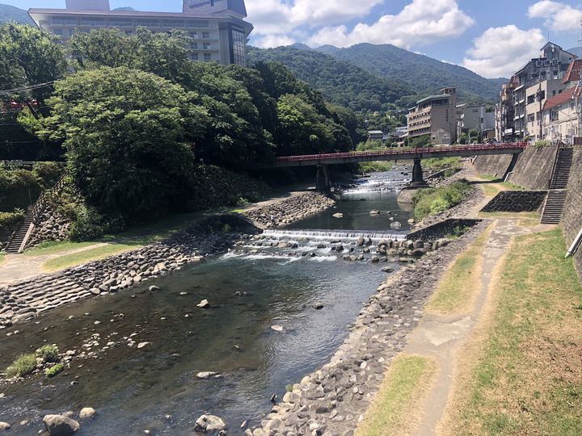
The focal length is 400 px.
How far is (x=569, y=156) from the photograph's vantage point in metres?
31.7

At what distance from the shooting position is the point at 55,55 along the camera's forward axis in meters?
42.0

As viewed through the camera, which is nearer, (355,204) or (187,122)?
(187,122)

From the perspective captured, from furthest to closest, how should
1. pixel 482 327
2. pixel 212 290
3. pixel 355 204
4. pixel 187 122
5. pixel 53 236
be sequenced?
pixel 355 204, pixel 187 122, pixel 53 236, pixel 212 290, pixel 482 327

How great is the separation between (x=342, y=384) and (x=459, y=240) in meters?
16.9

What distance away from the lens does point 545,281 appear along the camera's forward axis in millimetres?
15562

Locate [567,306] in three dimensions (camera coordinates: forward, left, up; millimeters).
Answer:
(13148, -9113, -2913)

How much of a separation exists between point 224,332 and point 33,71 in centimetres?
3895

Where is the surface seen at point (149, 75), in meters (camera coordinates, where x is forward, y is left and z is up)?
(34.81, 12.29, 12.43)

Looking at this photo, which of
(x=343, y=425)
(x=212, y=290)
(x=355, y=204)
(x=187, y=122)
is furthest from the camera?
(x=355, y=204)

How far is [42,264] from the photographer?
2395 cm

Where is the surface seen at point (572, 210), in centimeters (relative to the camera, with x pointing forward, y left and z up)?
(2100, -1481, 40)

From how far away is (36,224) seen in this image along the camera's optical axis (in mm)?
29234

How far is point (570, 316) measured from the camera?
12477 mm

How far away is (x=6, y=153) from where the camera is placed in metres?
37.8

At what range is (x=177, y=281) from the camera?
2458cm

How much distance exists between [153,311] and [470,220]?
840 inches

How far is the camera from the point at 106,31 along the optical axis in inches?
1802

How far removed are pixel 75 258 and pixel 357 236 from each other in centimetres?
1979

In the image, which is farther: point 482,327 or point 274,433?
point 482,327

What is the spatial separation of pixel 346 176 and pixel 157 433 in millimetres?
71219

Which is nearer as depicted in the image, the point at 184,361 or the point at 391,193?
the point at 184,361

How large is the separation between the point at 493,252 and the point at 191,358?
15854 millimetres
